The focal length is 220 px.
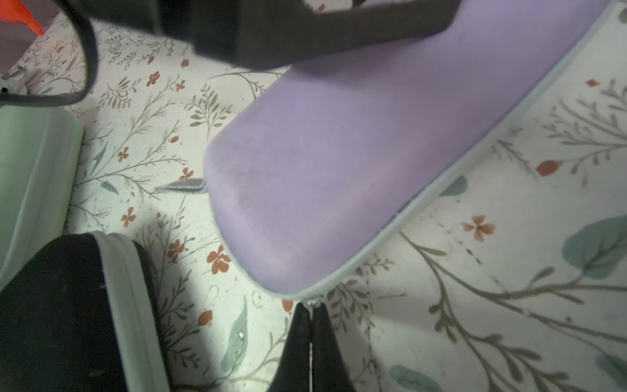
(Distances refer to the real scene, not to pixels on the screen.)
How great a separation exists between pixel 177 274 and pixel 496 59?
184 mm

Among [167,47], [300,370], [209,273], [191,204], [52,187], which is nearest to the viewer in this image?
[300,370]

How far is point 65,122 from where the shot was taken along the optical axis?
20.1 cm

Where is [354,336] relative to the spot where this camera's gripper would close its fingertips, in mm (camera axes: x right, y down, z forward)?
(18, 9, 1)

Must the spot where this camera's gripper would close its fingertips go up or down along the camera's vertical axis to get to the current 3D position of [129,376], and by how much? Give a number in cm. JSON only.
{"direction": "down", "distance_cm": 2.5}

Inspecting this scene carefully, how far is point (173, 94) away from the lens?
0.200 metres

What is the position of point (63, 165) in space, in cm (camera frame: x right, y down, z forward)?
(-21.3, -2.1, 18.8)

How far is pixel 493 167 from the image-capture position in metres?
0.099

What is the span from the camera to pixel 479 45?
0.079m

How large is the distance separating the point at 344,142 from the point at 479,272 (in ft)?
0.242

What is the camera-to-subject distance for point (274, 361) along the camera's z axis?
0.340 feet

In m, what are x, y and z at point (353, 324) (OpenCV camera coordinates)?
(0.019, 0.055, 0.098)

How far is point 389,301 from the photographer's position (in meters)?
0.095

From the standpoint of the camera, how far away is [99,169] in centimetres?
19.9

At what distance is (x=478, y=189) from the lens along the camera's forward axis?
0.320 ft

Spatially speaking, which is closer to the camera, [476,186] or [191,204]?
[476,186]

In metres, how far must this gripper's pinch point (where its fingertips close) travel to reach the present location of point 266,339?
0.031

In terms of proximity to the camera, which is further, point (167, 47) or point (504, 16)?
point (167, 47)

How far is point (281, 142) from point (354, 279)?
0.067 m

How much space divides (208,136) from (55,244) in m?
0.101

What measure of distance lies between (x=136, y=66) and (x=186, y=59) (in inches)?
2.99

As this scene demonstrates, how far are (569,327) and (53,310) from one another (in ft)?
0.695

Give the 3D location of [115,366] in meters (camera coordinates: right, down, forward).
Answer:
(-0.086, 0.071, 0.096)

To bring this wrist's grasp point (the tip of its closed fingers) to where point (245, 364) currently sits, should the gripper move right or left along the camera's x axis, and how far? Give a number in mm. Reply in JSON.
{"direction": "left", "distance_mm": 32}

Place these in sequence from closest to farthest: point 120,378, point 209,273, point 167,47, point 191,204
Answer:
point 120,378 → point 209,273 → point 191,204 → point 167,47

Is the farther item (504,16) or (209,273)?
(209,273)

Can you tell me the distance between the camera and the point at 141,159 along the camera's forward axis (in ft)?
0.605
